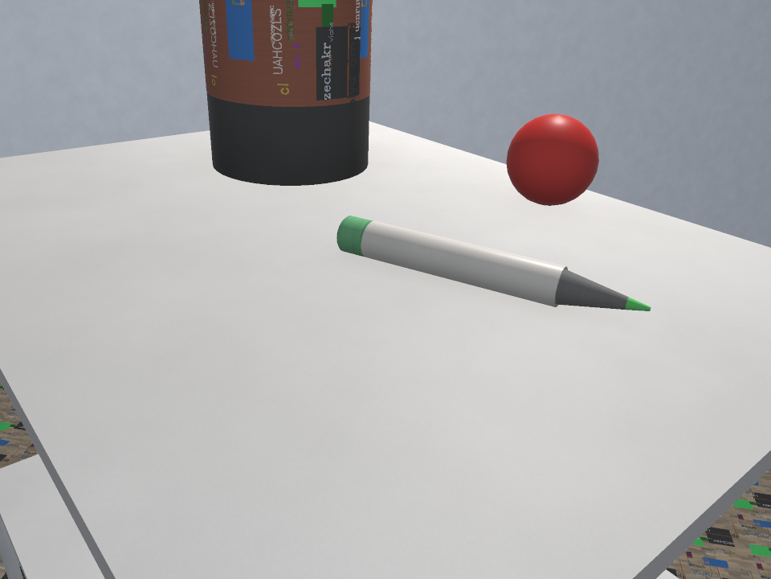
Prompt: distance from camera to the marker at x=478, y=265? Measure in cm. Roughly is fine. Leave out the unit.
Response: 24

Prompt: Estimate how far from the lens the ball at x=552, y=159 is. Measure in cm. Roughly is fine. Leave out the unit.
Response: 30

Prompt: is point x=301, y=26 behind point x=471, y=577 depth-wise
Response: yes

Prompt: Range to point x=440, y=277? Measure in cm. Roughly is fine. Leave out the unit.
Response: 25

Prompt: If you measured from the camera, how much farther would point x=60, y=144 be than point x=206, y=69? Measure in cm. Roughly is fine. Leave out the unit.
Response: 207

